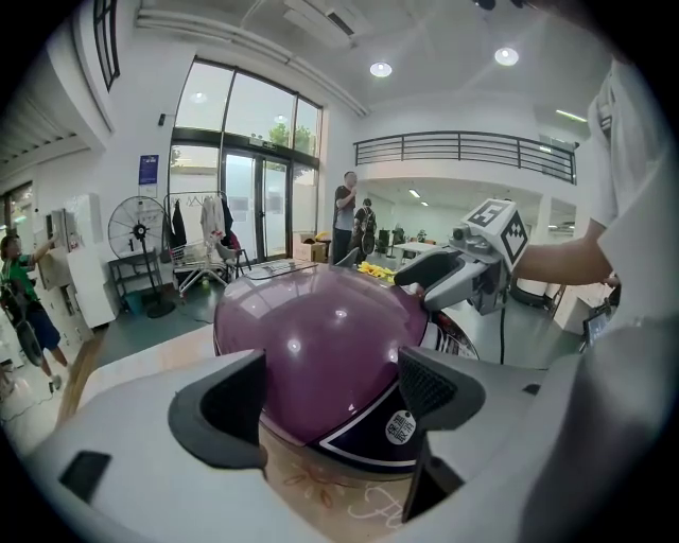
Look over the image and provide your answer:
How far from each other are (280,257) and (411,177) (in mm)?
4068

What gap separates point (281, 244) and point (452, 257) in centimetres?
407.6

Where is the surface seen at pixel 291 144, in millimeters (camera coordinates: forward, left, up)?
(3236, 1069, 3106)

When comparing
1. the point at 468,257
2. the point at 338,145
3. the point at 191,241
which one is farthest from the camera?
the point at 338,145

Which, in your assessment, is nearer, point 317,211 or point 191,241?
point 191,241

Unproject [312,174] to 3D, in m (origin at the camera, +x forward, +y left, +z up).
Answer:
(4.031, 0.629, 2.709)

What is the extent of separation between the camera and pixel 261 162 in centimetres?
287.5

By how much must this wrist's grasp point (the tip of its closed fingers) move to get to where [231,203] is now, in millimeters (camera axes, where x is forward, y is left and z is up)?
(2598, 2047, 1414)

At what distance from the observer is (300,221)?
13.646ft

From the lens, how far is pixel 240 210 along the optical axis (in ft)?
9.47

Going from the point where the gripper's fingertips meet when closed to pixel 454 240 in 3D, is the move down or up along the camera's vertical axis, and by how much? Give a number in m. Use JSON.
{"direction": "up", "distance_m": 0.102}

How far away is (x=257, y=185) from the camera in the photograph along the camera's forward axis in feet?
9.78

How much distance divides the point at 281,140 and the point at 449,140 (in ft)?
13.53

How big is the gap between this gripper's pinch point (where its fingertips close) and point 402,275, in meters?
0.17

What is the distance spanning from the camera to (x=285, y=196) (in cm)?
360.9

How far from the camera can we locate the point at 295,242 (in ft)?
12.92

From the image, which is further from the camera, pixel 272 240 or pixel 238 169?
pixel 272 240

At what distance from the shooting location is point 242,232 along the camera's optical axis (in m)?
3.06

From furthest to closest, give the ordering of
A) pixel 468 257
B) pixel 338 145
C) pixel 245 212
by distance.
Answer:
pixel 338 145 > pixel 245 212 > pixel 468 257

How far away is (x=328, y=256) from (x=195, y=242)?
307.7 cm

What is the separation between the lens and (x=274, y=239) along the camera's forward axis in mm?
3715

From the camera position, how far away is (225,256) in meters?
2.02

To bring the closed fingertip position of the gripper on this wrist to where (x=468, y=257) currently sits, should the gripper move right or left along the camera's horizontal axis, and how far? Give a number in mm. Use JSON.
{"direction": "right", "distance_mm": 171}

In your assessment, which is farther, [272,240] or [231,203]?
[272,240]

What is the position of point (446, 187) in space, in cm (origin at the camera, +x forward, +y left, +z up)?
(371.1, -315.3, 241.1)

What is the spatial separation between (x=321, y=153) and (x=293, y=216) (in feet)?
6.69

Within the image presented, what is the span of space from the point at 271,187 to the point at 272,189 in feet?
0.18
